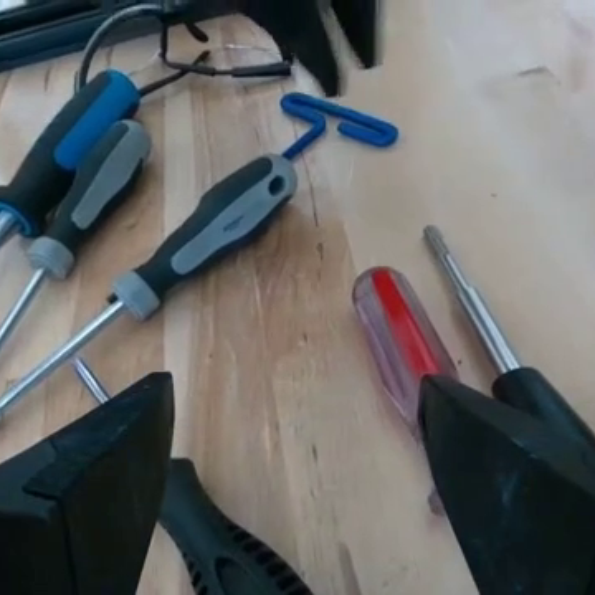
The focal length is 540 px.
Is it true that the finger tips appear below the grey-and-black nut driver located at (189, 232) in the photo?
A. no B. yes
B. yes
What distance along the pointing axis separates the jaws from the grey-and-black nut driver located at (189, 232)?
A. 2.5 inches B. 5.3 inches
B. 5.3 inches
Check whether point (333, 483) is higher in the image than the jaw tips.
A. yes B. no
B. no
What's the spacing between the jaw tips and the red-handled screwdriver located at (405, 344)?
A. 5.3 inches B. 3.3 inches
B. 3.3 inches
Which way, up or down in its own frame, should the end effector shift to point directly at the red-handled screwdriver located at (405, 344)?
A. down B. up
A. down
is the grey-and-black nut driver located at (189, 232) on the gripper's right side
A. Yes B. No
B. No
